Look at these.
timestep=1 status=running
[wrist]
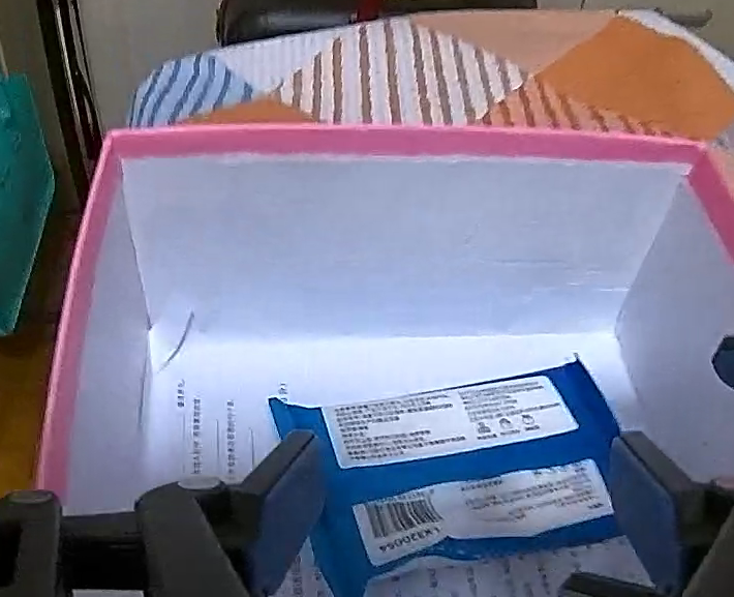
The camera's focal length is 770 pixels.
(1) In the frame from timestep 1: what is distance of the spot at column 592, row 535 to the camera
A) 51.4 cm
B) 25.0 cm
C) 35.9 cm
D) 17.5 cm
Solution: B)
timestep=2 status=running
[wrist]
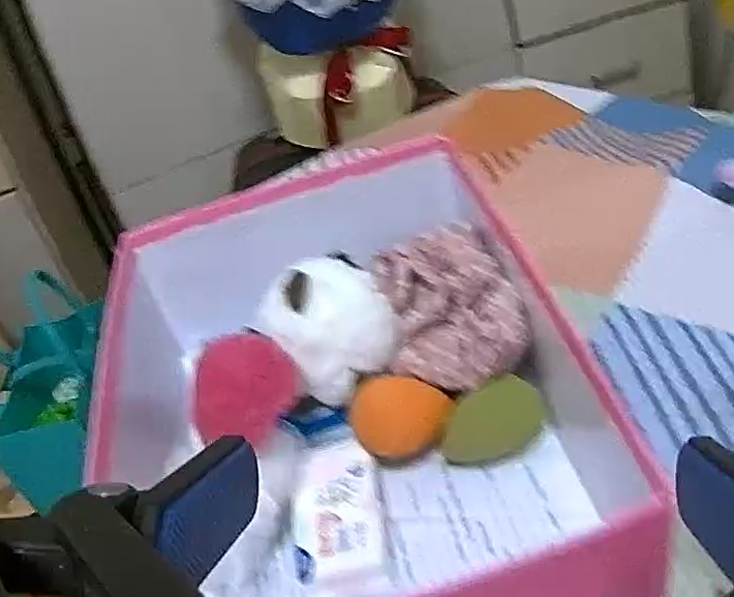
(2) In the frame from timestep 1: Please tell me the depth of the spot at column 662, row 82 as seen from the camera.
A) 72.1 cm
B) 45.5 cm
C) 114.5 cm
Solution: B)
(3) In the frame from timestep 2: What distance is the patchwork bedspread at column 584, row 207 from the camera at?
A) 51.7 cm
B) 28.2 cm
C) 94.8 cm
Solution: A)
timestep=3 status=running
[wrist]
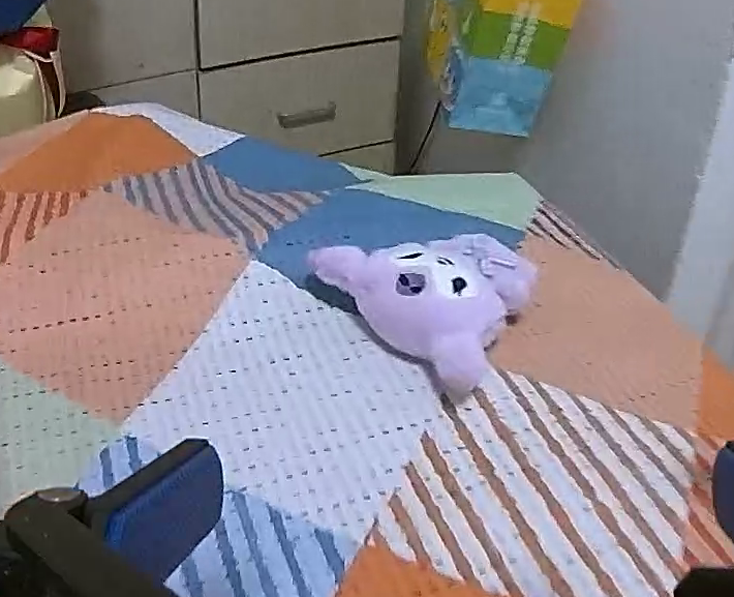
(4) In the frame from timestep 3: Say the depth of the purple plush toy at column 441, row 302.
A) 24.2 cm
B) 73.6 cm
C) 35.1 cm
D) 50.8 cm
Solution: C)
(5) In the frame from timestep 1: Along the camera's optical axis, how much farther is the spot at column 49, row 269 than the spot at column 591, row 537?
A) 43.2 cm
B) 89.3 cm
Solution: B)
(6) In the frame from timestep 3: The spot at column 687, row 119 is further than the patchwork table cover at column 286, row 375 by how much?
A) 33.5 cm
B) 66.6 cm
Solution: A)
